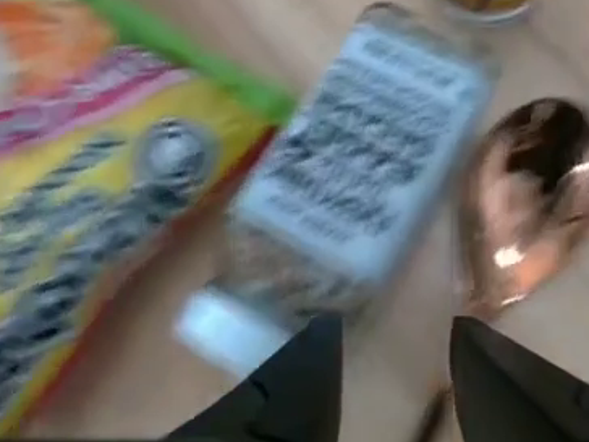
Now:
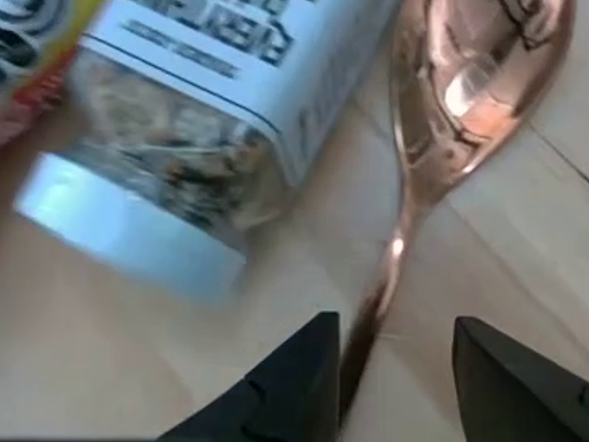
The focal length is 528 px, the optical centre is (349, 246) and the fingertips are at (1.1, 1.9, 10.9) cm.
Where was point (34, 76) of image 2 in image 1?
[181, 215]
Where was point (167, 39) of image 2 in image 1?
[295, 211]
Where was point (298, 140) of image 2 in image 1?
[392, 282]
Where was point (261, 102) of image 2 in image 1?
[366, 259]
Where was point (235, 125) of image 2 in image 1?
[346, 275]
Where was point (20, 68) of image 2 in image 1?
[172, 210]
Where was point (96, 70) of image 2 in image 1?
[240, 230]
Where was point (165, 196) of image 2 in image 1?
[289, 322]
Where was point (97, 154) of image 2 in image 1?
[237, 290]
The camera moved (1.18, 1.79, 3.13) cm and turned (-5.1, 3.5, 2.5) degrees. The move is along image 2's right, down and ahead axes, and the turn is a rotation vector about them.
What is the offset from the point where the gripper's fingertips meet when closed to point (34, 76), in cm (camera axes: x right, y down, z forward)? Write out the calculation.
Match in image 1: (181, 215)
Lens distortion: small
Without the rotation = (181, 215) rotated by (5.1, -3.5, -2.5) degrees = (141, 175)
Parallax in x = 141 - 34 = 107 px
Pixels from centre = 141 - 349 = -208 px
Depth = (focal length * move right - pixels from centre * move ahead) / parallax = (528 * 1.18 - (-208) * 3.13) / 107 = (623.04 - (-651.04)) / 107 = 1274.08 / 107 = 11.9 cm
Right of the camera = (x - centre x) * depth / focal length = (34 - 349) * 11.9 / 528 = -7.1 cm
Down from the camera = (y - centre y) * depth / focal length = (76 - 246) * 11.9 / 528 = -3.8 cm
From the fingertips = (right, down, depth) - fingertips = (-7.1, -3.8, 11.9) - (1.1, 1.9, 10.9) = (-8.2, -5.7, 1.0) cm
Is that point where the fingertips would close? no
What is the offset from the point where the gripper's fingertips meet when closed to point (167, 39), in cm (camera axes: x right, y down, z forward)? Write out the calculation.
Match in image 1: (295, 211)
Lens distortion: small
Without the rotation = (295, 211) rotated by (5.1, -3.5, -2.5) degrees = (259, 166)
Parallax in y = 166 - 39 = 127 px
Pixels from centre = 166 - 246 = -80 px
Depth = (focal length * move down - pixels from centre * move ahead) / parallax = (528 * 1.79 - (-80) * 3.13) / 127 = (945.12 - (-250.4)) / 127 = 1195.52 / 127 = 9.4 cm
Right of the camera = (x - centre x) * depth / focal length = (167 - 349) * 9.4 / 528 = -3.2 cm
Down from the camera = (y - centre y) * depth / focal length = (39 - 246) * 9.4 / 528 = -3.7 cm
From the fingertips = (right, down, depth) - fingertips = (-3.2, -3.7, 9.4) - (1.1, 1.9, 10.9) = (-4.3, -5.6, -1.5) cm
Is that point where the fingertips would close? no
